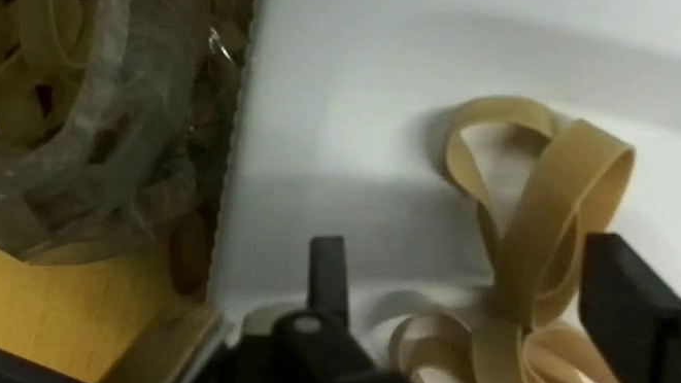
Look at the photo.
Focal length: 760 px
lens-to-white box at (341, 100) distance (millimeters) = 183
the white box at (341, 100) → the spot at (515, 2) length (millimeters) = 46
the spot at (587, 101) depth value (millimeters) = 175
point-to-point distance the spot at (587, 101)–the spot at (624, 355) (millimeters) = 62
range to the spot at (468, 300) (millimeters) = 205
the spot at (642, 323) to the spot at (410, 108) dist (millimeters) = 75
